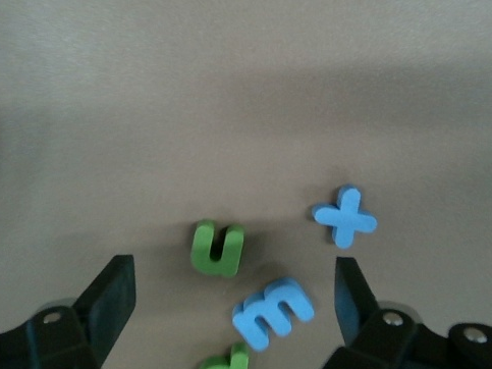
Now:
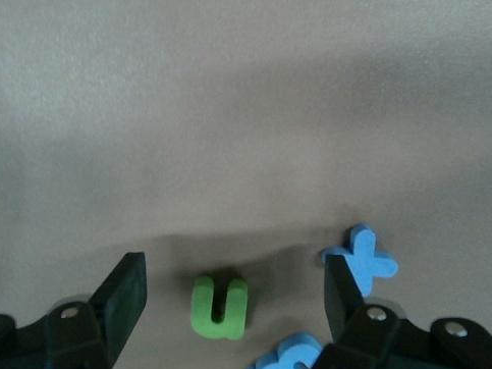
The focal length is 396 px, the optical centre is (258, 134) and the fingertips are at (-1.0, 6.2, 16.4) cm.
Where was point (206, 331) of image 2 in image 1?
[203, 268]
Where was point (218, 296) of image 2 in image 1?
[217, 237]
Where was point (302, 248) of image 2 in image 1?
[294, 203]
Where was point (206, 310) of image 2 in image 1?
[206, 249]
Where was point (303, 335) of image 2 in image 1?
[288, 279]
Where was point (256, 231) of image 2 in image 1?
[254, 192]
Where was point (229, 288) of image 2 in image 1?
[228, 232]
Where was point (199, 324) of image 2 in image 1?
[198, 261]
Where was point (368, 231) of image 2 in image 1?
[354, 190]
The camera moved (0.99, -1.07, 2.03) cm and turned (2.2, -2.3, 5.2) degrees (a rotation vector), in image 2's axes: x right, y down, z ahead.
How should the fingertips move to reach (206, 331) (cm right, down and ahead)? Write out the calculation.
Same point in image 1: (203, 268)
Lens distortion: small
Without the rotation = (203, 268) rotated by (-2.2, 2.3, -5.2) degrees = (232, 288)
Disparity in y = 288 − 331 = -43 px
Pixels from centre = 288 − 134 = 154 px
Depth = (focal length × move down − pixels from centre × move ahead) ÷ disparity = (396 × (-1.07) − 154 × 2.03) ÷ (-43) = (-423.72 − 312.62) ÷ (-43) = -736.34 ÷ (-43) = 17.1 cm
Right of the camera = (x − centre x) × depth ÷ focal length = (206 − 258) × 17.1 ÷ 396 = -2.2 cm
Down from the camera = (y − centre y) × depth ÷ focal length = (331 − 134) × 17.1 ÷ 396 = 8.5 cm
From the fingertips = (right, down, depth) − fingertips = (-2.2, 8.5, 17.1) − (-1.0, 6.2, 16.4) = (-1.2, 2.3, 0.7) cm
If I closed now, would that point be between the fingertips? no
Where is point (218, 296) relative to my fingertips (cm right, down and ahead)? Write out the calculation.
Same point in image 1: (217, 237)
Lens distortion: small
Without the rotation = (217, 237) rotated by (-2.2, 2.3, -5.2) degrees = (243, 256)
Disparity in y = 256 − 296 = -40 px
Pixels from centre = 256 − 134 = 122 px
Depth = (focal length × move down − pixels from centre × move ahead) ÷ disparity = (396 × (-1.07) − 122 × 2.03) ÷ (-40) = (-423.72 − 247.66) ÷ (-40) = -671.38 ÷ (-40) = 16.8 cm
Right of the camera = (x − centre x) × depth ÷ focal length = (218 − 258) × 16.8 ÷ 396 = -1.7 cm
Down from the camera = (y − centre y) × depth ÷ focal length = (296 − 134) × 16.8 ÷ 396 = 6.9 cm
From the fingertips = (right, down, depth) − fingertips = (-1.7, 6.9, 16.8) − (-1.0, 6.2, 16.4) = (-0.7, 0.7, 0.4) cm
If I closed now, would that point be between the fingertips? yes
